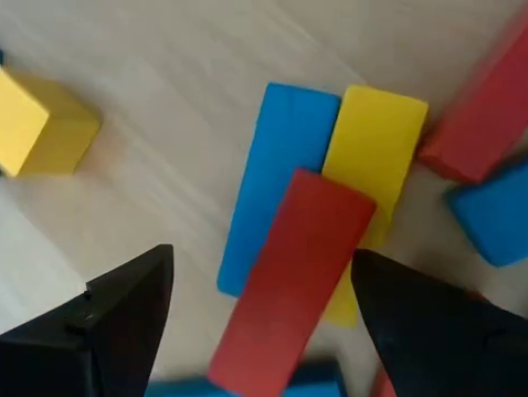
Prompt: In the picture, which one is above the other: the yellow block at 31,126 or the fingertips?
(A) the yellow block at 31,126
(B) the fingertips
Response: (A) the yellow block at 31,126

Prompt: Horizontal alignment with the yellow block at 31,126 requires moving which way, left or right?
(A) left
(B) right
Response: (A) left

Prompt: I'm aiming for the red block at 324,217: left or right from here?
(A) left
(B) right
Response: (B) right

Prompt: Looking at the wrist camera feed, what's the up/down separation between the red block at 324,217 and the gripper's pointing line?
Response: up by 15 mm

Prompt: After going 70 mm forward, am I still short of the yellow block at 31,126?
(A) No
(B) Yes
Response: (A) No

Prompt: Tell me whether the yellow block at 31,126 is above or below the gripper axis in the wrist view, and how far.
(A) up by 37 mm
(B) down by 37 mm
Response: (A) up by 37 mm

